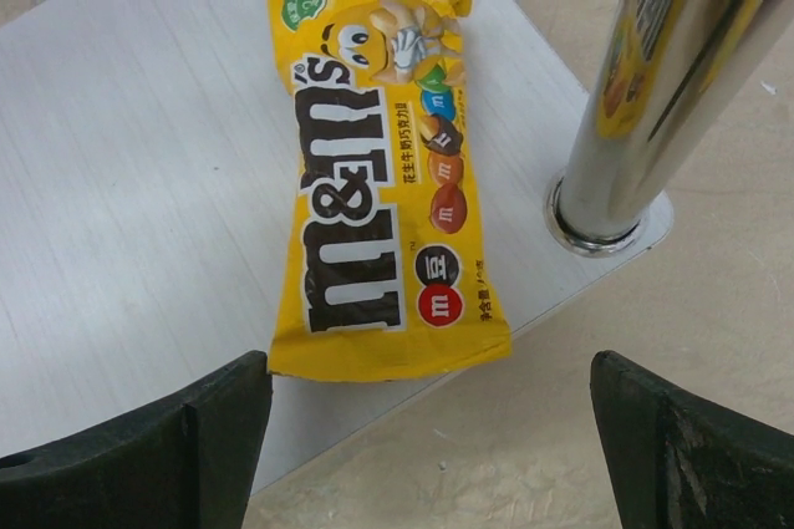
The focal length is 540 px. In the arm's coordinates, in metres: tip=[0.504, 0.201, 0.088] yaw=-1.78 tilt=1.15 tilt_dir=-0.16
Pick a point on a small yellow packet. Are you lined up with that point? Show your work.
Small yellow packet: pixel (392, 314)
Spot straight below the gripper: (431, 362)
Offset right in the picture ≈ -0.009 m
Offset up in the picture ≈ 0.011 m
Picture right, in the arm's axes = (cos(yaw), sin(yaw)) = (cos(-1.78), sin(-1.78)) = (-0.208, -0.978)
Picture up, in the arm's axes = (-sin(yaw), cos(yaw)) = (0.978, -0.208)
Move = offset right × picture right + offset up × picture up = -0.009 × (-0.208, -0.978) + 0.011 × (0.978, -0.208) = (0.013, 0.007) m
Goal = tip + move = (0.504, 0.201) + (0.013, 0.007) = (0.517, 0.208) m
Distance to move = √(0.013² + 0.007²) = 0.015 m
Lined up (within 0.02 m)? 0.015 < 0.02, so yes
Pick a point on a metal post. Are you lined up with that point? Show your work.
Metal post: pixel (688, 50)
Spot straight below the gripper: (431, 362)
Offset right in the picture ≈ 0.050 m
Offset up in the picture ≈ 0.038 m
Picture right, in the arm's axes = (cos(yaw), sin(yaw)) = (cos(-1.78), sin(-1.78)) = (-0.208, -0.978)
Picture up, in the arm's axes = (-sin(yaw), cos(yaw)) = (0.978, -0.208)
Move = offset right × picture right + offset up × picture up = 0.050 × (-0.208, -0.978) + 0.038 × (0.978, -0.208) = (0.027, -0.057) m
Goal = tip + move = (0.504, 0.201) + (0.027, -0.057) = (0.531, 0.144) m
Distance to move = √(0.027² + (-0.057)²) = 0.063 m
Lined up (within 0.02 m)? 0.063 ≥ 0.02, so no
